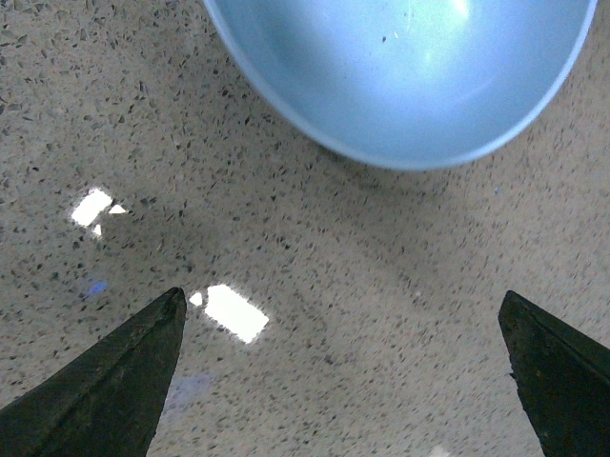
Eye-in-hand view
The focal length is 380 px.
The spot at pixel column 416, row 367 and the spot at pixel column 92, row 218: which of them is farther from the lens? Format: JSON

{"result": "spot at pixel column 416, row 367"}

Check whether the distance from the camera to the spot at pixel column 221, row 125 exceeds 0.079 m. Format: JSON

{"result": true}

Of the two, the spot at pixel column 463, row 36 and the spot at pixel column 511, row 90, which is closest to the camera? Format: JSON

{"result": "spot at pixel column 511, row 90"}

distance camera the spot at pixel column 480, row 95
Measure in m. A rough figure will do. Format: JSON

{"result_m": 0.15}

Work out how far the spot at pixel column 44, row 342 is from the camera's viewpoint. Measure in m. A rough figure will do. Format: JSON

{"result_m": 0.14}

